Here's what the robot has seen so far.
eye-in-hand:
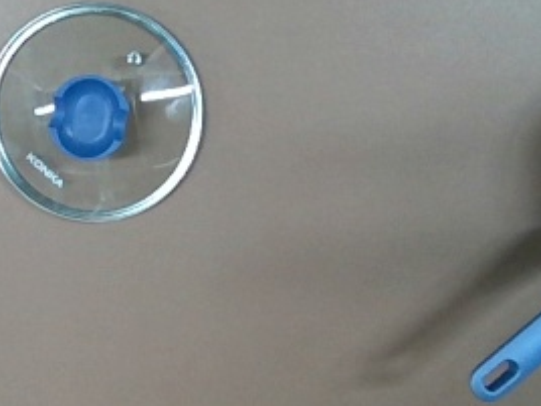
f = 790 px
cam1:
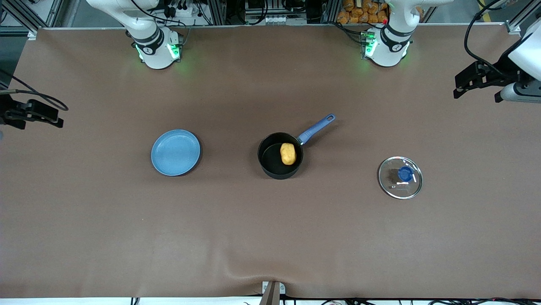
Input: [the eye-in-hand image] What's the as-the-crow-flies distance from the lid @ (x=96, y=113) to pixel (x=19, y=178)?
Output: 10.0 centimetres
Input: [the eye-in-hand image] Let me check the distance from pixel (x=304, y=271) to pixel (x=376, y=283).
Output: 6.2 centimetres
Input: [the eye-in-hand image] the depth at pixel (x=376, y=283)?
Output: 67.0 centimetres
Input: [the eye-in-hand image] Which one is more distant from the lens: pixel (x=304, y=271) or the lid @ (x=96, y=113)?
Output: pixel (x=304, y=271)
